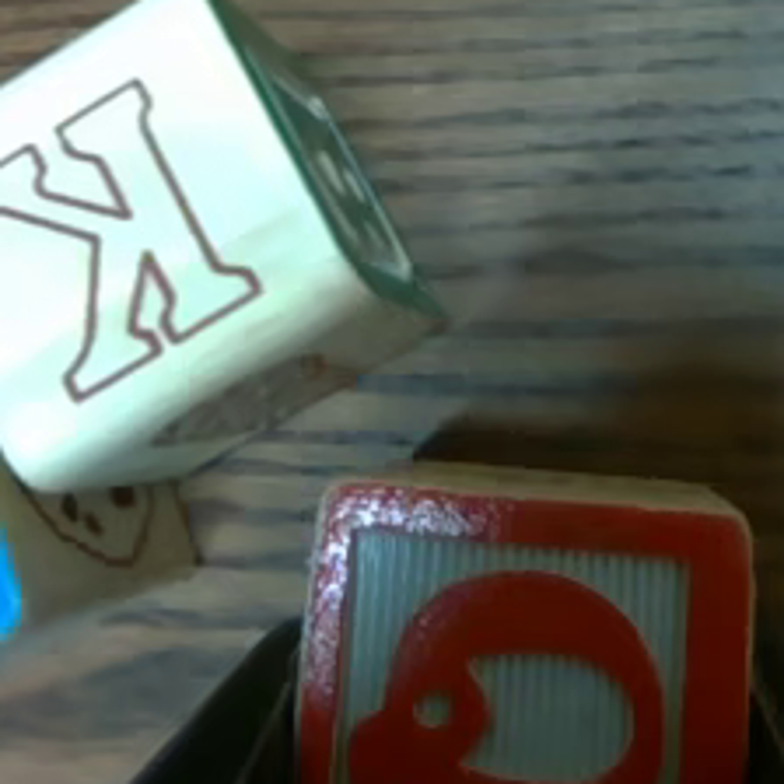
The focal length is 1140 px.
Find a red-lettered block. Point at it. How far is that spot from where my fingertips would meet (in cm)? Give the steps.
Where the fingertips would meet: pixel (511, 688), depth: about 9.5 cm
Red-lettered block: pixel (530, 607), depth: about 7.7 cm
Forward = object depth - fingertip depth = 7.7 - 9.5 = -1.8 cm
Right of the fingertips: about 0.1 cm
Down from the fingertips: about -1.2 cm
Straight-line distance = sqrt(forward^2 + right^2 + down^2) = sqrt((-1.8)^2 + 0.1^2 + (-1.2)^2) = 2.2 cm
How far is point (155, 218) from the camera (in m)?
0.09
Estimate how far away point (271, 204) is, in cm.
8.4
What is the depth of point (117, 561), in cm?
9.8
